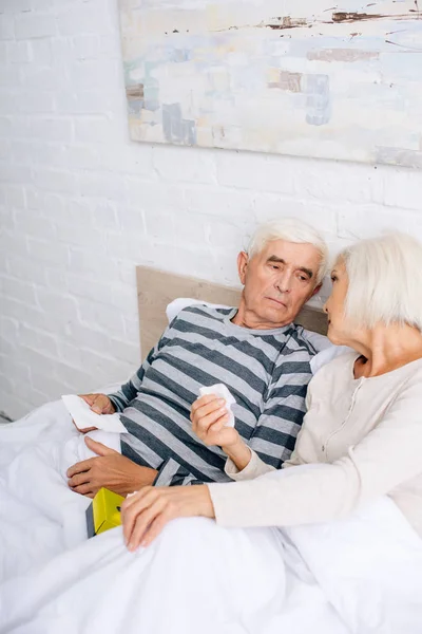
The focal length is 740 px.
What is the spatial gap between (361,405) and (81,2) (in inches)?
58.6

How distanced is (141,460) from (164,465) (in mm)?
65

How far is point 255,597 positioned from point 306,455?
391 mm

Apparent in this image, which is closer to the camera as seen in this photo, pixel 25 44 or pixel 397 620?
pixel 397 620

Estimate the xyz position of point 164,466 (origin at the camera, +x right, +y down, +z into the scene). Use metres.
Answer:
(-0.11, 0.35, 1.72)

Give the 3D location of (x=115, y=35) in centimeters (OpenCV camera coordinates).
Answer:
(-28, -82, 213)

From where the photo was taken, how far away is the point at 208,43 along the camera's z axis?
1.89m

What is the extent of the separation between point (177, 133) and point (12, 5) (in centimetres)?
85

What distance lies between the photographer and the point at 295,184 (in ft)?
6.06

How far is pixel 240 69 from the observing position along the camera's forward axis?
1835mm

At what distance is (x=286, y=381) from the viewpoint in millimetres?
1760

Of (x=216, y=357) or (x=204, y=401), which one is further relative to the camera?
(x=216, y=357)

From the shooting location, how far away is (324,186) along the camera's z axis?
1788 mm

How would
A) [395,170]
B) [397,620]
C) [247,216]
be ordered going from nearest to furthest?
[397,620] → [395,170] → [247,216]

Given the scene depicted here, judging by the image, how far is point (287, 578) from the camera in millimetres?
1323

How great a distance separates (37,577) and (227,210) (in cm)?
112

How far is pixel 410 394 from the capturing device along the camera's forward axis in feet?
4.47

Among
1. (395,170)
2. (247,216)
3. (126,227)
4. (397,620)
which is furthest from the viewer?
(126,227)

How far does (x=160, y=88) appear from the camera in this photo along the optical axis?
80.7 inches

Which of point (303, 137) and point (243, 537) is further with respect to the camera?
point (303, 137)

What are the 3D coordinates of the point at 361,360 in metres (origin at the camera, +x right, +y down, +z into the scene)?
(0.33, 0.10, 1.62)

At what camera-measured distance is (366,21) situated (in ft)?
5.12

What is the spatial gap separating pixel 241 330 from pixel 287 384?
218mm
